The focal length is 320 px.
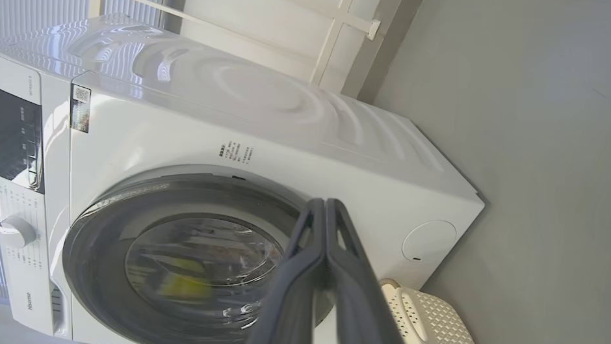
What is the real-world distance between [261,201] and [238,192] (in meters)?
0.035

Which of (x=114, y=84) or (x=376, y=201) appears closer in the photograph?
(x=114, y=84)

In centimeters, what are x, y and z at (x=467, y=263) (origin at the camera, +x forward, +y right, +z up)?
(60.5, 30.7, -17.5)

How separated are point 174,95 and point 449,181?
494 mm

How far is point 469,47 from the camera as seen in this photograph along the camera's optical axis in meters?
0.741

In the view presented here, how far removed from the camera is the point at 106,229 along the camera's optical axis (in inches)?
19.34

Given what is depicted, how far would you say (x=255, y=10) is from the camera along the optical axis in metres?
1.109

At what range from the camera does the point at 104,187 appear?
0.478 meters

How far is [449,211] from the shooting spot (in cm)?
55.8

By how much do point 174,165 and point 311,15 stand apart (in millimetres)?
887

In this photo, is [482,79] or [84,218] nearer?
[84,218]

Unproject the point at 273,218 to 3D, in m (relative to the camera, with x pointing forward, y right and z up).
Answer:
(0.492, -0.049, -0.070)

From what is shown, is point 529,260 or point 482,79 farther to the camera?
point 482,79

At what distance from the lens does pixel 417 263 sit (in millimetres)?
629

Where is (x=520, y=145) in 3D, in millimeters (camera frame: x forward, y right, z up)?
(540, 375, 45)

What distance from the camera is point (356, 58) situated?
1244 mm

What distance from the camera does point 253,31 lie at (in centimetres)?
114.7

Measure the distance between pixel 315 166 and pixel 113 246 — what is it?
0.354m

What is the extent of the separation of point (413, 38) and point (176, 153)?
932mm

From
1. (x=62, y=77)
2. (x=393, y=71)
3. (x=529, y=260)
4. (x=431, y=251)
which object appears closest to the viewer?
(x=62, y=77)

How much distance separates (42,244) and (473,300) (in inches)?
28.95

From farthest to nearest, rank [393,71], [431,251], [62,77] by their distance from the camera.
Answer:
1. [393,71]
2. [431,251]
3. [62,77]

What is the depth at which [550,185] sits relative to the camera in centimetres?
47.1
